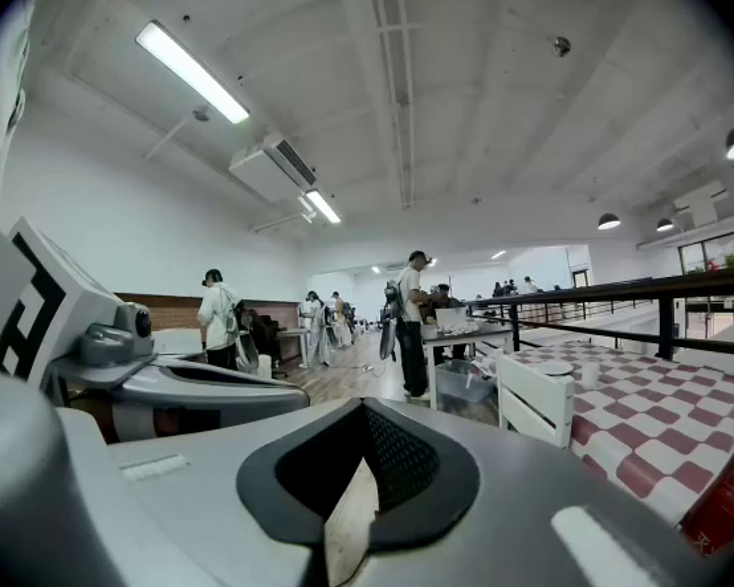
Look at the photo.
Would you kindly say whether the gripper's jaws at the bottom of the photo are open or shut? Open
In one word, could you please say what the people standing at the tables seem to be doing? Working
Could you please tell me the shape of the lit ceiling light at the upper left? Long, thin rectangle
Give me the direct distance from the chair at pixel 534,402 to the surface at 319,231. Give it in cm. ~510 cm
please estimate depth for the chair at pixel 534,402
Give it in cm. Around 39 cm.
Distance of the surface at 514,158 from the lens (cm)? 284 cm from the camera.
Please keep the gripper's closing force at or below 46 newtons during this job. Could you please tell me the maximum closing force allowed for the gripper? The maximum closing force allowed is 46 newtons.
